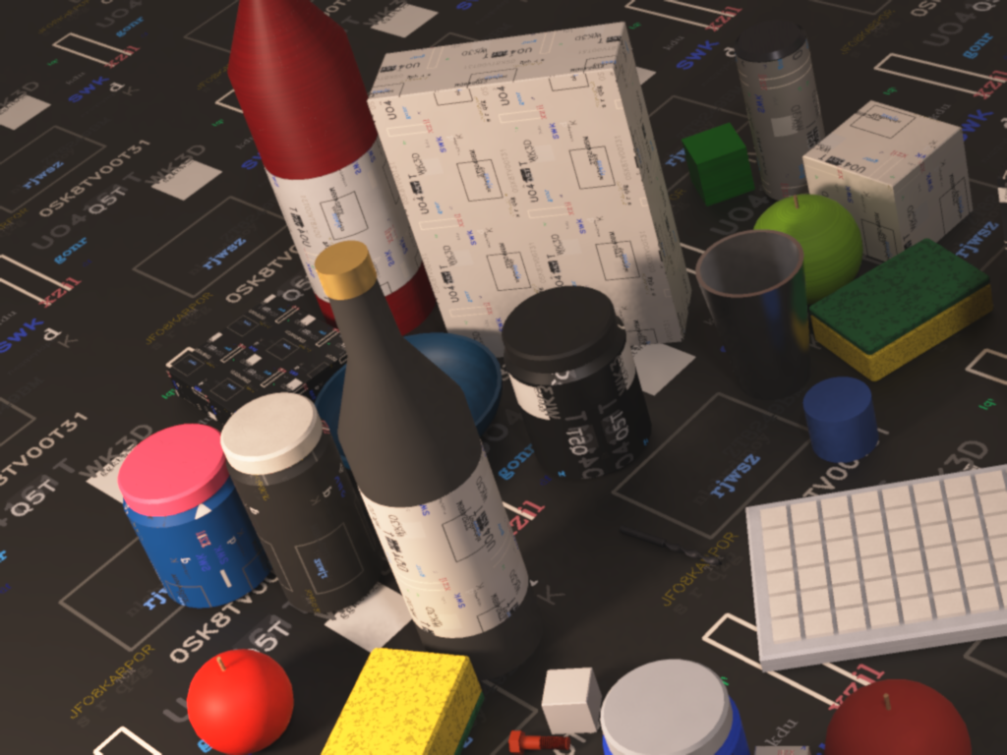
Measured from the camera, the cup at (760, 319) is 1.31 metres away.
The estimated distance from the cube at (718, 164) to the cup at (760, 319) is 0.26 metres.
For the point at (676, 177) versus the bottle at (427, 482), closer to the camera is the bottle at (427, 482).
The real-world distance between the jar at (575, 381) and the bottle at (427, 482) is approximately 0.19 metres.
